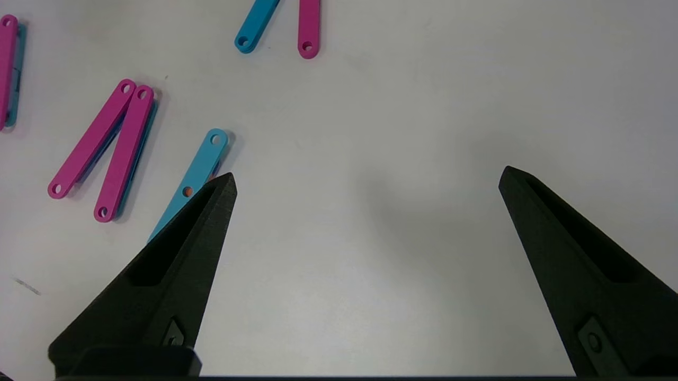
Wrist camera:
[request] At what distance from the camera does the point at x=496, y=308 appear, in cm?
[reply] 24.1 centimetres
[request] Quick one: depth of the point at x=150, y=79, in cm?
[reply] 33.1 centimetres
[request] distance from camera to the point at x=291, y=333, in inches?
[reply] 10.4 inches
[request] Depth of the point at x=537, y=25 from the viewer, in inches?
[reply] 10.8 inches
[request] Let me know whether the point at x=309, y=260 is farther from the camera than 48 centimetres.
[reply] No
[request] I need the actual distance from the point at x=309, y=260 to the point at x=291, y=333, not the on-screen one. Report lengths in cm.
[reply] 5.7 centimetres
